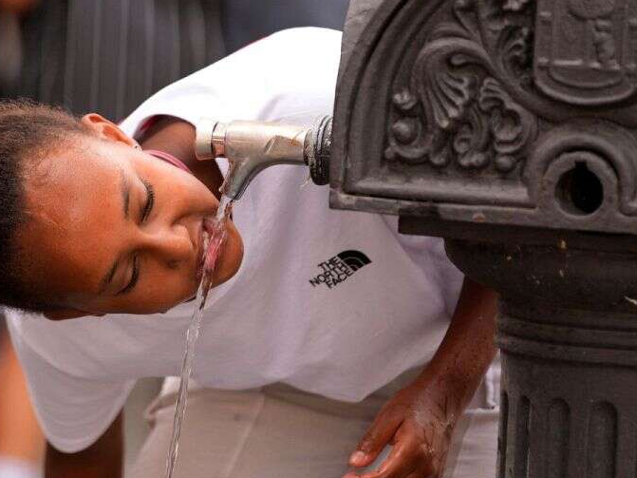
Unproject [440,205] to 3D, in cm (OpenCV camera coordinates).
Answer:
(11, -3, 327)

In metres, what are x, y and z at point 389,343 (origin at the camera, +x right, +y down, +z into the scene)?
(0.09, 0.14, 4.70)

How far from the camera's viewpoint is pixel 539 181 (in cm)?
317

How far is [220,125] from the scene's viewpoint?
13.6 ft

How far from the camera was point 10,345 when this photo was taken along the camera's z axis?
8.29m

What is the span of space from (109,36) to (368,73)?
429cm

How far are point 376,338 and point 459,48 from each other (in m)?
1.50

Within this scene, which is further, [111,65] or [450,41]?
[111,65]

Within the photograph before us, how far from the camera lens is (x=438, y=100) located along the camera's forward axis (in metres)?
3.23

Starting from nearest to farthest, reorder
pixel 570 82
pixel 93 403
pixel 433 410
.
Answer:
pixel 570 82
pixel 433 410
pixel 93 403

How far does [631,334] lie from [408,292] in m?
1.26

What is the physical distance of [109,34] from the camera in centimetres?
752

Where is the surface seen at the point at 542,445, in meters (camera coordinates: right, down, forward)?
(0.22, 0.20, 3.50)

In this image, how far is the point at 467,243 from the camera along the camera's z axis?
347 centimetres

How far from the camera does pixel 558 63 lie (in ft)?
10.3

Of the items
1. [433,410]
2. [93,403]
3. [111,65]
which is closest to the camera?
[433,410]

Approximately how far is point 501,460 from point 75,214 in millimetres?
716

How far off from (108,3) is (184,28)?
17 centimetres

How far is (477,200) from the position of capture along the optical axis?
10.6 feet

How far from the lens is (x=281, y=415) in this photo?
508 cm

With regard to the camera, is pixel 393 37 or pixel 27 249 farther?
pixel 27 249

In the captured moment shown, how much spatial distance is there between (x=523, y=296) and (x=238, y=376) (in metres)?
1.45
